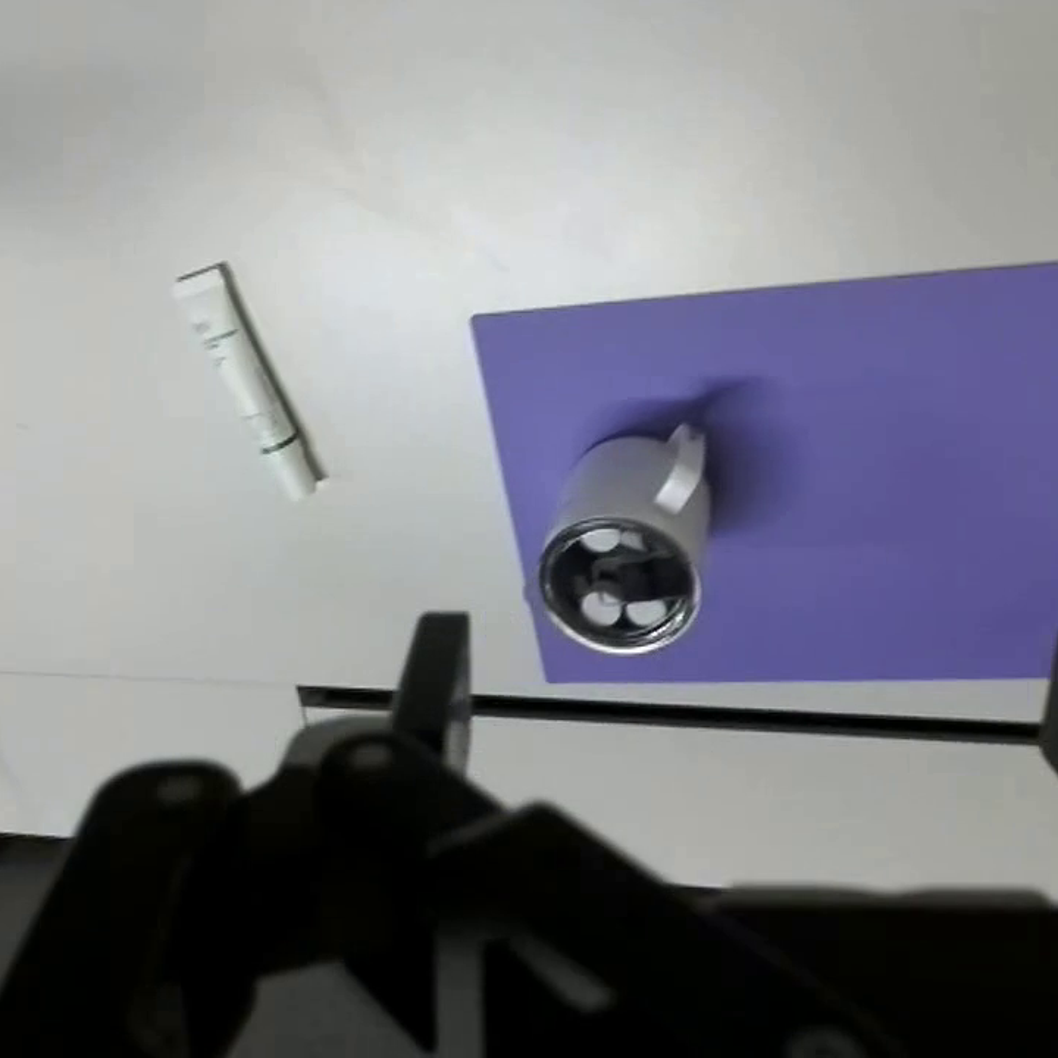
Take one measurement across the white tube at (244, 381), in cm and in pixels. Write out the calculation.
True size: about 14.2 cm
Opposite edges: (196, 272), (296, 498)
Apparent size = sqrt((296 - 196)^2 + (498 - 272)^2) = 247 px
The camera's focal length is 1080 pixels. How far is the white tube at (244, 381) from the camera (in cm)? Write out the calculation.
Depth = focal length * true size / apparent size = 1080 * 14.2 / 247 = 62.1 cm
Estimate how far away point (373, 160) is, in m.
0.562
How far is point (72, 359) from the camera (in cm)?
65.8
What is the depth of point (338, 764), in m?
0.113
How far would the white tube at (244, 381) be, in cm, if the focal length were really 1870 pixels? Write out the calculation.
Depth = focal length * true size / apparent size = 1870 * 14.2 / 247 = 107.5 cm
